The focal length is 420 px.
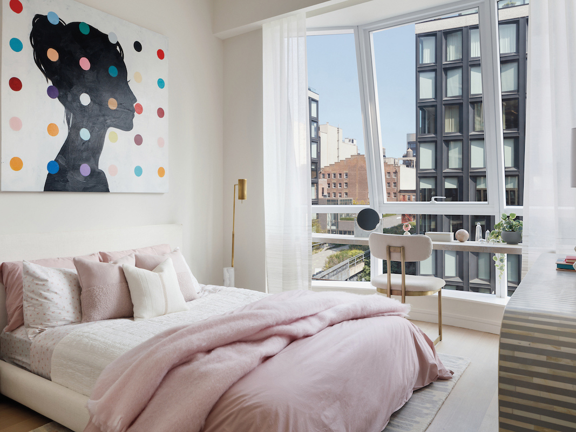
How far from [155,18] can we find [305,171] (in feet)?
6.35

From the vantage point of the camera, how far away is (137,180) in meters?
3.47

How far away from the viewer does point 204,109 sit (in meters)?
4.26

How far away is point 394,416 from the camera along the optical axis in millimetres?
2261

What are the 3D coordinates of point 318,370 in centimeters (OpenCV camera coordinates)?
(13, 64, 175)

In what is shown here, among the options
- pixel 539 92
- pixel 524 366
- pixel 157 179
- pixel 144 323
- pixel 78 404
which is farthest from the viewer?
pixel 157 179

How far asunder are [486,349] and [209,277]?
2.61 m

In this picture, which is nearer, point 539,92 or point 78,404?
point 78,404

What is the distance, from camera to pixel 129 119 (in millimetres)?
3399

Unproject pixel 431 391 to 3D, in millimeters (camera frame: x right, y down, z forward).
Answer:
(875, 1069, 2570)

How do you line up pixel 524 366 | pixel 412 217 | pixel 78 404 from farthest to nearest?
pixel 412 217 → pixel 78 404 → pixel 524 366

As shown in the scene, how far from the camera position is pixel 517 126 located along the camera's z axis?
12.3 feet

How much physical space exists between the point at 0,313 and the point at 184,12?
10.0 feet

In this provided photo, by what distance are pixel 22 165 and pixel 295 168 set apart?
7.46 feet

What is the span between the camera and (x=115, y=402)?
1.62m

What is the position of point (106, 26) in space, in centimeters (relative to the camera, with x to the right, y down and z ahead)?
(-142, -148, 323)

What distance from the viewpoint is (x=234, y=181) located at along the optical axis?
14.6 ft

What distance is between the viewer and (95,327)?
7.59 ft

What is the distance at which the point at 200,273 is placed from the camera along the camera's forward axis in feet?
13.9

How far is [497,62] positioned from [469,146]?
0.76 meters

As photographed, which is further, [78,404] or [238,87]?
[238,87]

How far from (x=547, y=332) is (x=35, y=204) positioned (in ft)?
9.75

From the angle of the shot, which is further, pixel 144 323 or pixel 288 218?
pixel 288 218
